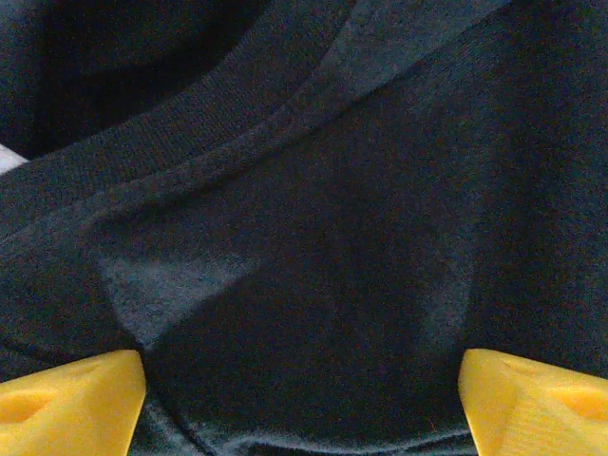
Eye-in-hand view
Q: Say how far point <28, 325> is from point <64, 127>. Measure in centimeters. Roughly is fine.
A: About 5 cm
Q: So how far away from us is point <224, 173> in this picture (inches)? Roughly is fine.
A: About 4 in
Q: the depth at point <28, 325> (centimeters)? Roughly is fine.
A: About 9 cm
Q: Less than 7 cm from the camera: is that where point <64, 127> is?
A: No
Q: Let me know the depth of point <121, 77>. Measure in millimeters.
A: About 105 mm
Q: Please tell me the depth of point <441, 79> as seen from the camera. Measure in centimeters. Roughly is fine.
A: About 10 cm
